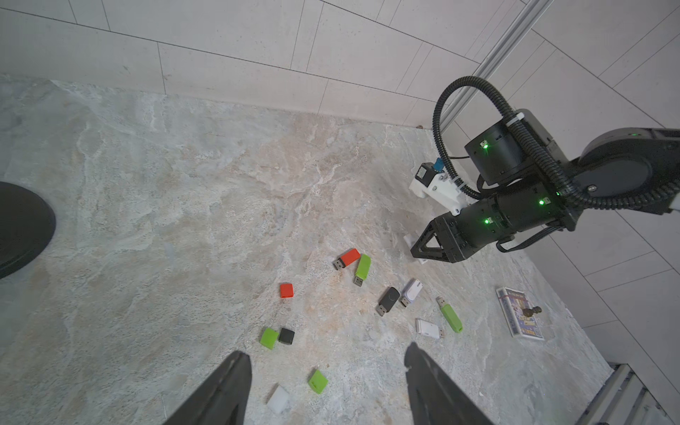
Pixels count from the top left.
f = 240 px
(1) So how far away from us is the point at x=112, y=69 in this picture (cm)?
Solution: approximately 37.9 centimeters
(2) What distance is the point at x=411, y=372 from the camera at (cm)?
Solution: approximately 8.6 centimeters
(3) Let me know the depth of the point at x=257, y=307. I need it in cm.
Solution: approximately 29.6 centimeters
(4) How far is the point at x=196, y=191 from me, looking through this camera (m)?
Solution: approximately 0.345 meters
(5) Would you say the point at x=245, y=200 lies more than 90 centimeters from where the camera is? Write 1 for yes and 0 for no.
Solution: 0
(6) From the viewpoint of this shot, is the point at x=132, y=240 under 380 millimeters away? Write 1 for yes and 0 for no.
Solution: 1
